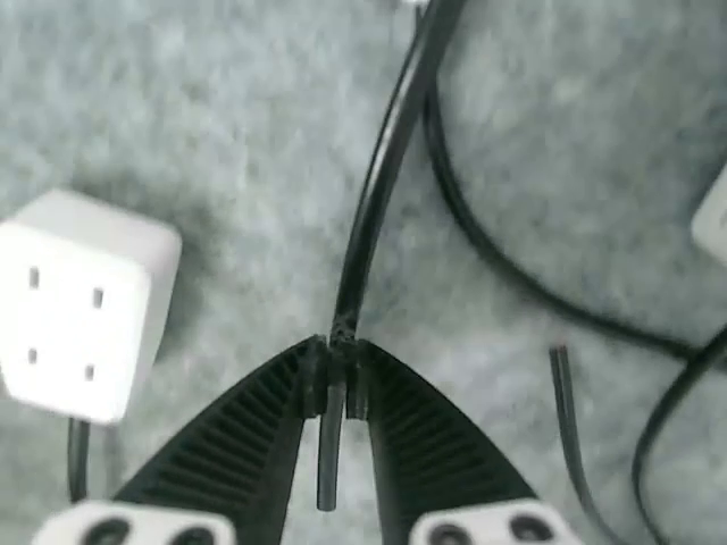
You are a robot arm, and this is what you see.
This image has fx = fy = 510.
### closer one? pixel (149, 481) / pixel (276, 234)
pixel (149, 481)

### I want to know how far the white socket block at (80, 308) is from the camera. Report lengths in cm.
11.5 cm

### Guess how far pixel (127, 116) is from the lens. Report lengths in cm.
11.0 cm

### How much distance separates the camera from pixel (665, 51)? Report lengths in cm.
9.8 cm

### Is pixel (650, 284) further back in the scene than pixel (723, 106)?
yep

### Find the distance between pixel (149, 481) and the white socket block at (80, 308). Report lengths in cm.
4.9 cm

